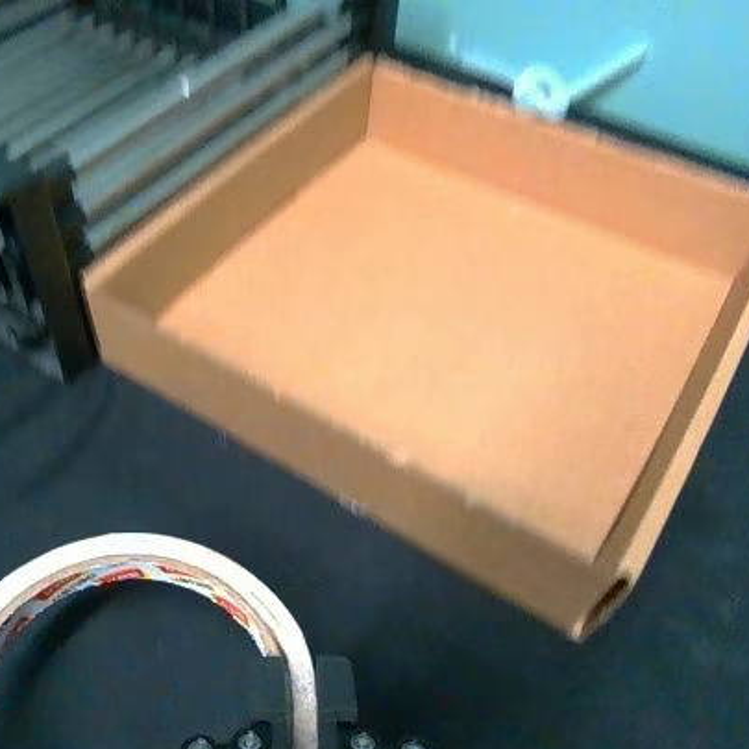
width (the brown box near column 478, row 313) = 20.3 cm
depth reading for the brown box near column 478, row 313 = 30.1 cm
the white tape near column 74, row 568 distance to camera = 19.3 cm
